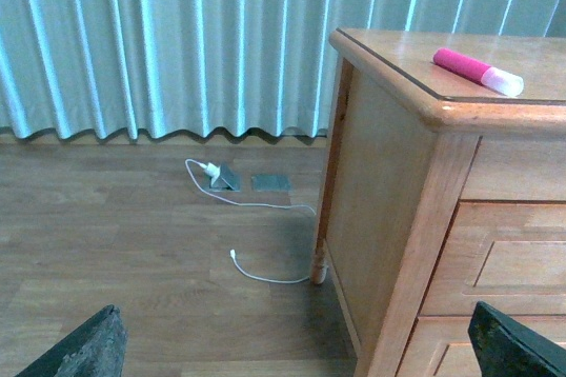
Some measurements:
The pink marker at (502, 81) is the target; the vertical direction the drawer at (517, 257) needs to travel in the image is up.
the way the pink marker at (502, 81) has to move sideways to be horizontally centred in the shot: left.
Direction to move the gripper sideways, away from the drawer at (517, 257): left.
